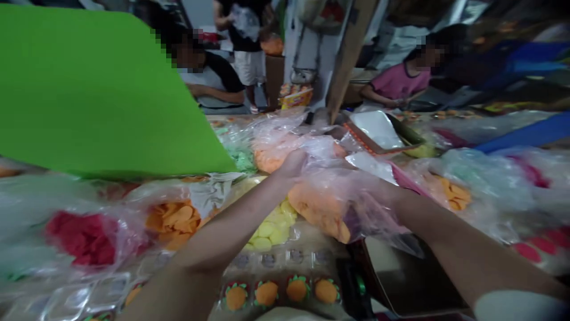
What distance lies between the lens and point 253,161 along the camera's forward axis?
673mm

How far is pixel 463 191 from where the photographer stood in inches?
24.47

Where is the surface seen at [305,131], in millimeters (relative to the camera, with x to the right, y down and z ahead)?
(80, -167, 634)

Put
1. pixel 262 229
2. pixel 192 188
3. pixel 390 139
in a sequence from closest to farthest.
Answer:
pixel 192 188 → pixel 262 229 → pixel 390 139

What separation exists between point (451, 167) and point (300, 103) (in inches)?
32.22

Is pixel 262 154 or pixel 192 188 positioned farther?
pixel 262 154

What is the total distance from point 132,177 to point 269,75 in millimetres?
1505

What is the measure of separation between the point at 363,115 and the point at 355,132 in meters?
0.118

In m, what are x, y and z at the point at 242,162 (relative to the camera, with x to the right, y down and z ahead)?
(-0.209, 0.020, 0.642)

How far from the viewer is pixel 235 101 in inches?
36.34

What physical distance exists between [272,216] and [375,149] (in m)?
0.516

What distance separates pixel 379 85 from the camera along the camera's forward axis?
1.073 meters

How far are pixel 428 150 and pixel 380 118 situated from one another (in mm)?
459

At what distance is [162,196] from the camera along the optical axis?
1.414 ft

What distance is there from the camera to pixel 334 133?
77.5 cm

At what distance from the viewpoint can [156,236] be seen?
0.450 metres

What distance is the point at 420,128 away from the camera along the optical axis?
0.952 meters

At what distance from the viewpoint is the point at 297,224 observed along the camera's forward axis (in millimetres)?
535

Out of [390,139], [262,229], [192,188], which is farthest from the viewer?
[390,139]

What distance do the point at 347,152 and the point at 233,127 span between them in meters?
0.586

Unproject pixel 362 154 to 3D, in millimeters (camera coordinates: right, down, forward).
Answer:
(311, -29, 589)

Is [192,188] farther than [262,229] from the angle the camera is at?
No
